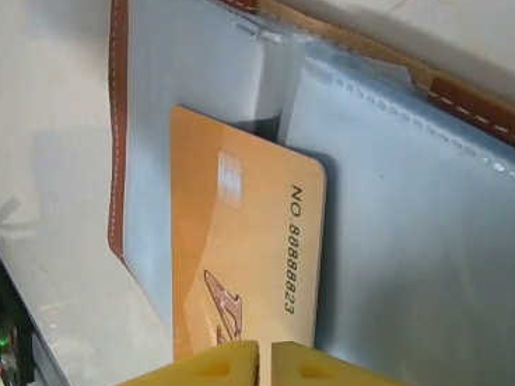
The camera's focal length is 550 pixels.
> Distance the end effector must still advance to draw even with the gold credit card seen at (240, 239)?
around 1.0 inches
